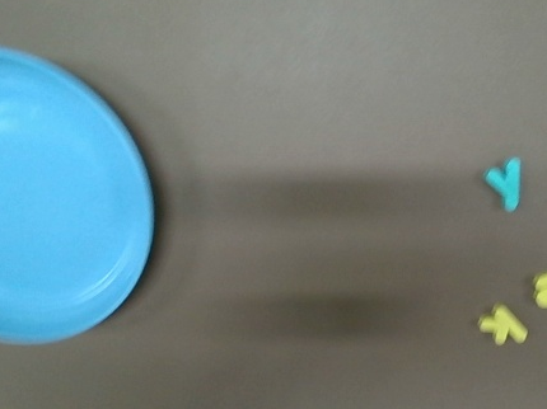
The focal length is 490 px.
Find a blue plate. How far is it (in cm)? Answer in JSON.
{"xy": [32, 200], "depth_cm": 33.9}
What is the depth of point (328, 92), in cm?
32.8
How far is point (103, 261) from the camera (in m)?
0.351
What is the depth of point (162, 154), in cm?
33.9
